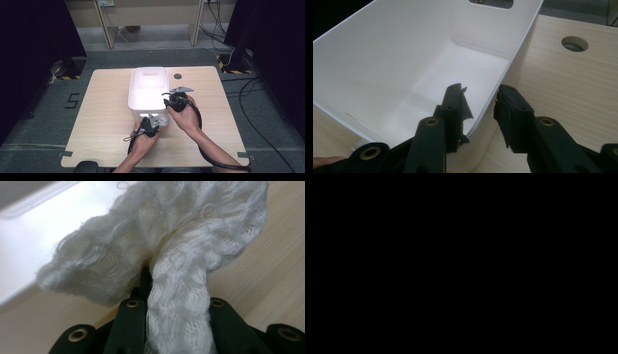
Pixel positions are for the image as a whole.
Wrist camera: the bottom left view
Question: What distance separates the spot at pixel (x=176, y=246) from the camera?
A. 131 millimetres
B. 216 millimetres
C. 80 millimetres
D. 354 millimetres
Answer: C

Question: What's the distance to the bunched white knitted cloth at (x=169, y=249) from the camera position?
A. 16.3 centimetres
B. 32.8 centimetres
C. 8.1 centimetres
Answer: C

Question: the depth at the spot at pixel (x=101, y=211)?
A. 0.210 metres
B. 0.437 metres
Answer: A

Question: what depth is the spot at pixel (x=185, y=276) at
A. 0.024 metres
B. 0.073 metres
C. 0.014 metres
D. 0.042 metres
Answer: B

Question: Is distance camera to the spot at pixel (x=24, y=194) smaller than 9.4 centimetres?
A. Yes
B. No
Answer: B

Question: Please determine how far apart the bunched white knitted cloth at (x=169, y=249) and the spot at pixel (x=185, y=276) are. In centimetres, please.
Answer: 1.7 centimetres

